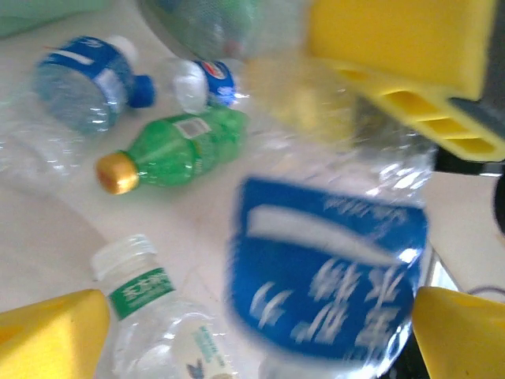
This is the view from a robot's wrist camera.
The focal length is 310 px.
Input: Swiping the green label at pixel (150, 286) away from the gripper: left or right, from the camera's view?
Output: left
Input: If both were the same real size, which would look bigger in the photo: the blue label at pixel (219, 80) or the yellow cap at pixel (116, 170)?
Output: the yellow cap
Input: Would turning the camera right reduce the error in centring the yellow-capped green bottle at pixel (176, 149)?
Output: no
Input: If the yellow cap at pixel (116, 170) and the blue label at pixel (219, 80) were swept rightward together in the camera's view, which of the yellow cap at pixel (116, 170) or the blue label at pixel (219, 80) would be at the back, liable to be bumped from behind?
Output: the yellow cap
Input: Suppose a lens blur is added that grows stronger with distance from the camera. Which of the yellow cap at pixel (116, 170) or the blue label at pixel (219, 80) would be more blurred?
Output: the blue label
